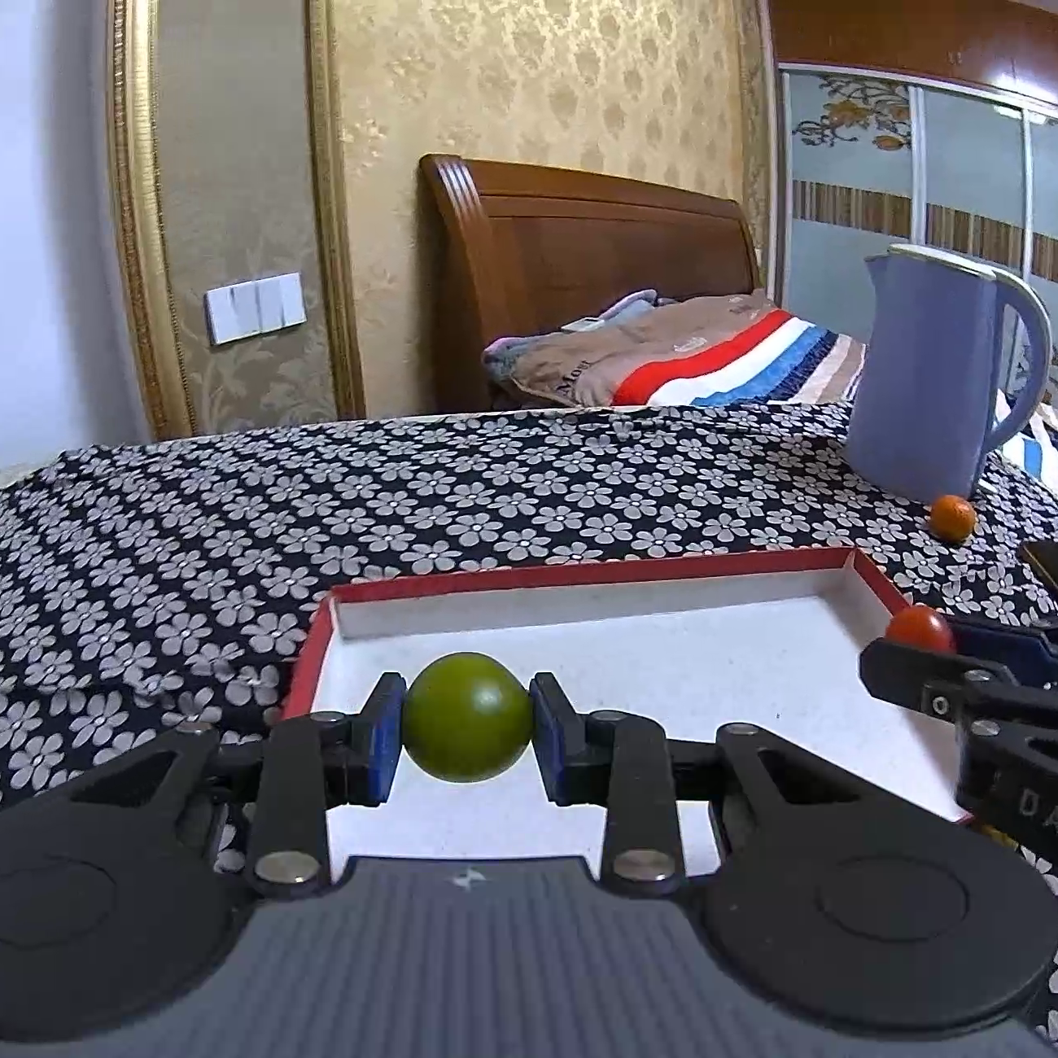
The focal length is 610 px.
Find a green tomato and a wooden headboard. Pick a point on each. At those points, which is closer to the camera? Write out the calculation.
Green tomato: pixel (465, 721), depth ≈ 13.2 cm
Wooden headboard: pixel (543, 247), depth ≈ 130.4 cm
Compare the depths: 13.2 < 130.4
Closer to the camera: green tomato
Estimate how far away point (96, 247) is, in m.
0.75
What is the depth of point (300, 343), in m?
1.01
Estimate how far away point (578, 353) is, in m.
1.13
